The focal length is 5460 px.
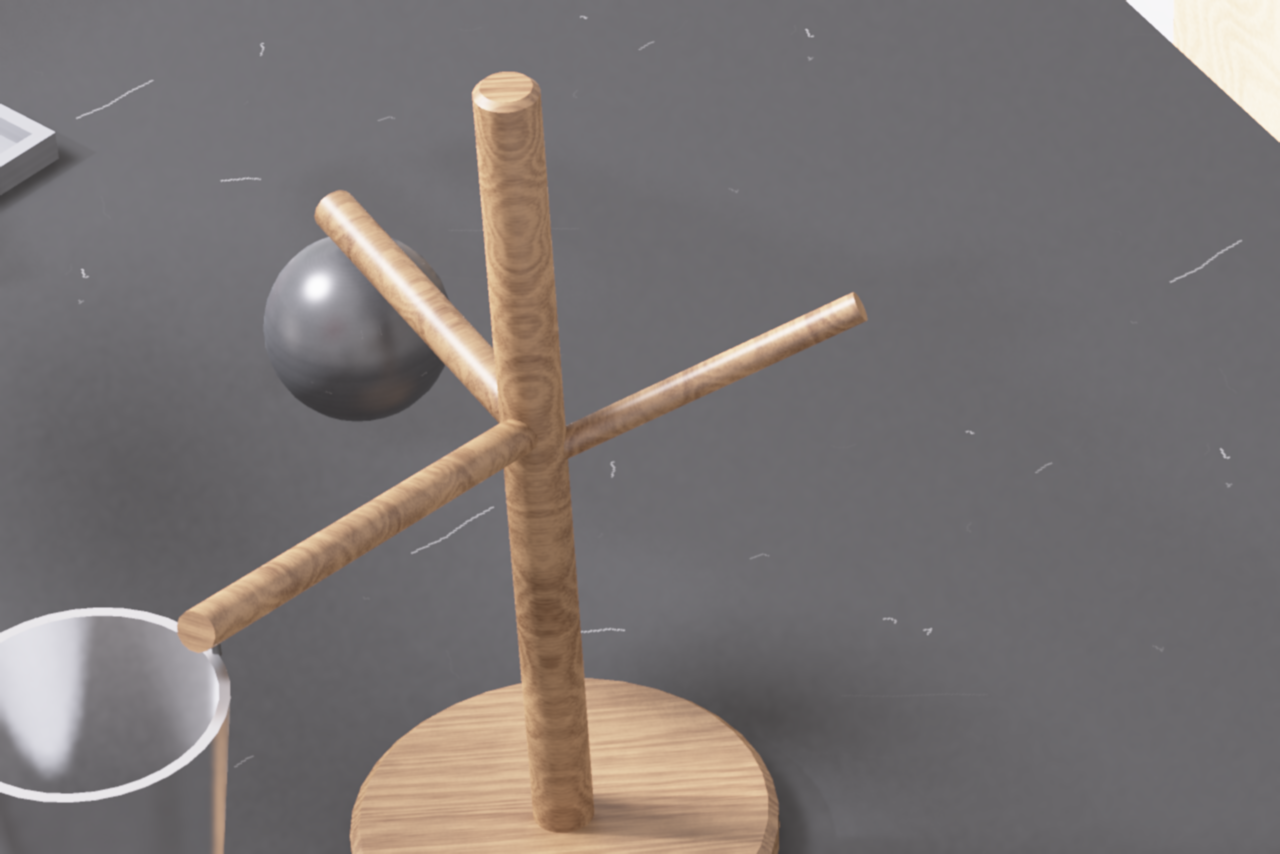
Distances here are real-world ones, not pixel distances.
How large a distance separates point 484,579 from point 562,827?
0.463 ft

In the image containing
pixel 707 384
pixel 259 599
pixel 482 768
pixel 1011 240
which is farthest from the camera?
pixel 1011 240

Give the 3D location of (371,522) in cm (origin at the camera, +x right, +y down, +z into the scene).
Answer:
(-7.2, 2.6, 146.1)

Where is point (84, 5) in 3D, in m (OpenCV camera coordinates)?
(-0.206, -0.157, 2.028)

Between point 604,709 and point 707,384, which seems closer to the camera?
point 707,384

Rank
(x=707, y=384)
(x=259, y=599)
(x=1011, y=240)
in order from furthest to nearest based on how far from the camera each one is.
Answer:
(x=1011, y=240) > (x=707, y=384) > (x=259, y=599)

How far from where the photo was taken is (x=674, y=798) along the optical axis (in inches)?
64.77

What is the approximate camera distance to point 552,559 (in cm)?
157.1

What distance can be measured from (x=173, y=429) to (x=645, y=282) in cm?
17.3

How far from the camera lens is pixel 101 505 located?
1.79 metres

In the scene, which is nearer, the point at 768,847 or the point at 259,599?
the point at 259,599

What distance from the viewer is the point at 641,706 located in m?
1.68

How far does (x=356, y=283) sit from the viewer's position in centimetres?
160.7

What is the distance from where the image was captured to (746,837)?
1.63 m

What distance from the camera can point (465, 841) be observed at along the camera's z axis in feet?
5.36

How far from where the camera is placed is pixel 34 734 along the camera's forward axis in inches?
56.27

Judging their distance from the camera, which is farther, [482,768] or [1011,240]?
[1011,240]

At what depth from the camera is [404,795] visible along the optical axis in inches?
65.05

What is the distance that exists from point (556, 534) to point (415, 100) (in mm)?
433

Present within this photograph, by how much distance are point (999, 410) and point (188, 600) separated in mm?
277

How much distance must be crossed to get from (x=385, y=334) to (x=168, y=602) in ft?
0.60

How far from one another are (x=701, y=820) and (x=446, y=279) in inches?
12.18

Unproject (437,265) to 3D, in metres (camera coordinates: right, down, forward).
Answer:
(-0.070, -0.056, 1.888)
